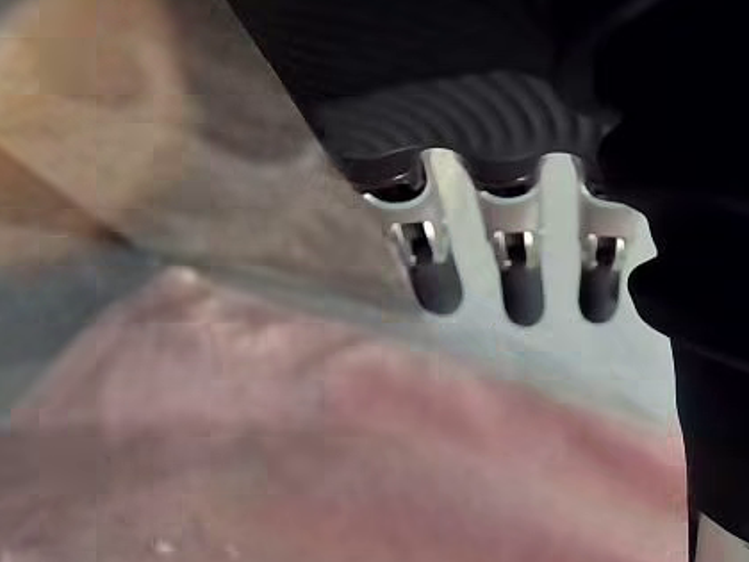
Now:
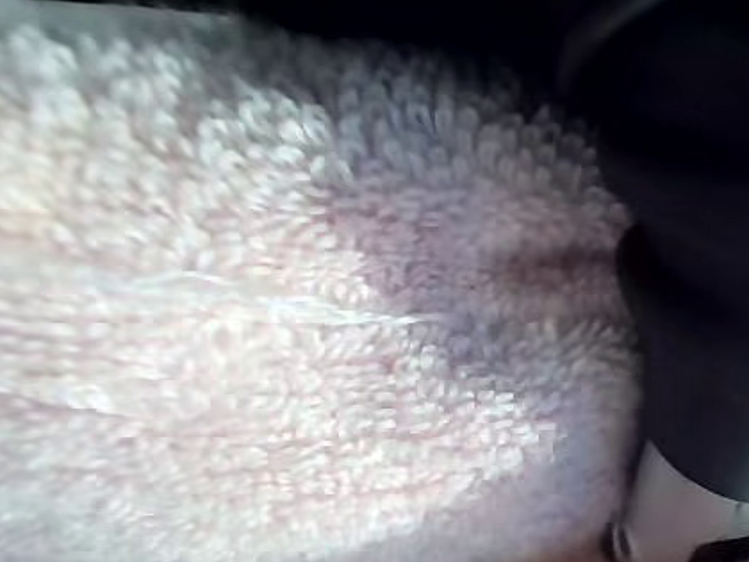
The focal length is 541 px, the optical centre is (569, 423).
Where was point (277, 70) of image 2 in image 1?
out of view
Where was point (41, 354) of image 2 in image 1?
out of view
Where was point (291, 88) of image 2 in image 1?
out of view
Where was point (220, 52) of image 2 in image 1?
out of view
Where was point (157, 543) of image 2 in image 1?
out of view
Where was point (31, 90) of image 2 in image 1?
out of view
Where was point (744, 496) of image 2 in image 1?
on the gripper
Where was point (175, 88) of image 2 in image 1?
out of view
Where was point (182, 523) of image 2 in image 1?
out of view
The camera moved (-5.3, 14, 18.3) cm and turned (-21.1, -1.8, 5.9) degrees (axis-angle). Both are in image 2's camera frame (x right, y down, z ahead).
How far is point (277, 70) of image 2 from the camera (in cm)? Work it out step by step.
Same point in image 1: out of view, so can't triangulate
Depth by eye ~ 6.8 cm
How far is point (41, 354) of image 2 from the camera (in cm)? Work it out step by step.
Same point in image 1: out of view, so can't triangulate
Depth by eye ~ 7.3 cm
